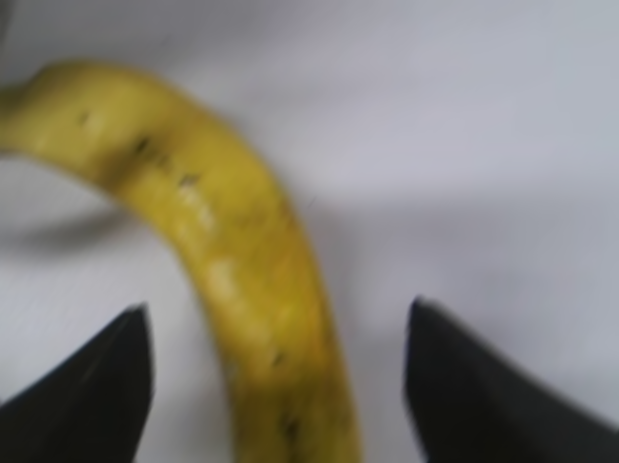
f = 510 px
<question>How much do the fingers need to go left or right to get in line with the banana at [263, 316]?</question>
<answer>Roughly 0.004 meters left.</answer>
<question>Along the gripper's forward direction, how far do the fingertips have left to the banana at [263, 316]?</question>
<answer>0.008 meters.</answer>
